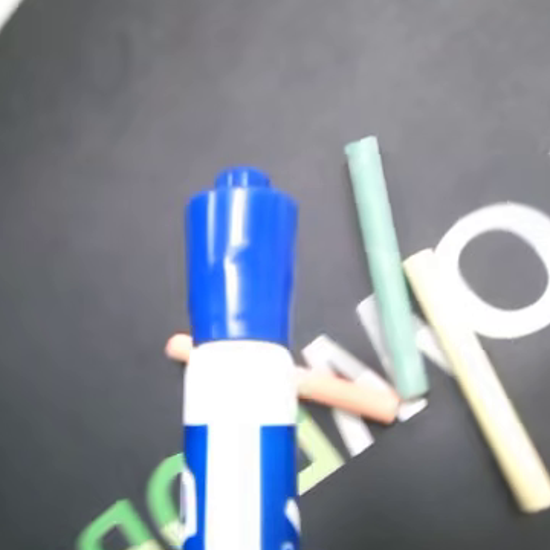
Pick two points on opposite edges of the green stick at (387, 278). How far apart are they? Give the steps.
Actual span ≈ 8.0 cm
Edge pixels: (359, 140), (413, 398)
Span in pixels = √((413 − 359)² + (398 − 140)²) = 264 px
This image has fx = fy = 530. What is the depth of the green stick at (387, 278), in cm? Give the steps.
Distance = focal length × actual span ÷ span in pixels = 530 × 8.0 ÷ 264 = 16.1 cm
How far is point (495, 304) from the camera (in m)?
0.159
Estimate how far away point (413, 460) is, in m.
0.171
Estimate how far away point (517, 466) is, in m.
0.152
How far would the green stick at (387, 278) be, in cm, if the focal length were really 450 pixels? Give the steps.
Distance = focal length × actual span ÷ span in pixels = 450 × 8.0 ÷ 264 = 13.6 cm
